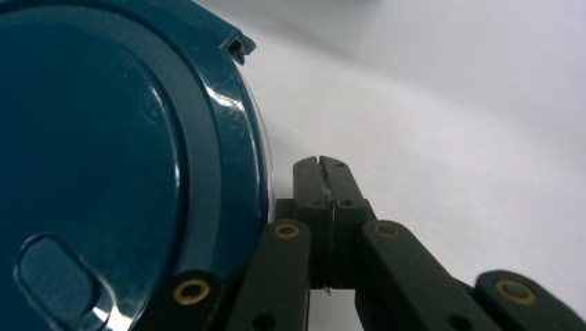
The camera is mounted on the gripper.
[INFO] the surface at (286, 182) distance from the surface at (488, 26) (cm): 12.4
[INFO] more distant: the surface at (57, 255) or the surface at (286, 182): surface at (286, 182)
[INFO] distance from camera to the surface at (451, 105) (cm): 13.9
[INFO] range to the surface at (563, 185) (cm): 12.6
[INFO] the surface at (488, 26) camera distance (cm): 14.5
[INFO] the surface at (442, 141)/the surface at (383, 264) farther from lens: surface at (442, 141)
